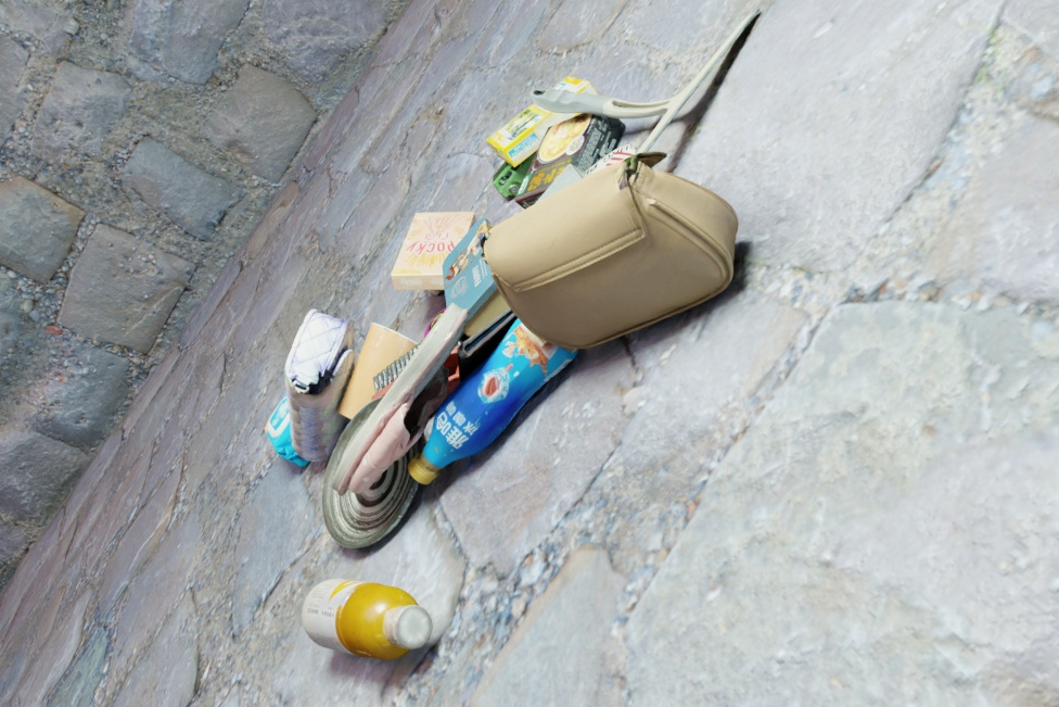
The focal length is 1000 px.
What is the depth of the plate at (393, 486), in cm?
112.2
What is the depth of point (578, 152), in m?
1.137
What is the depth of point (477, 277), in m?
1.125
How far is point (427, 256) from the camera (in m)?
1.301
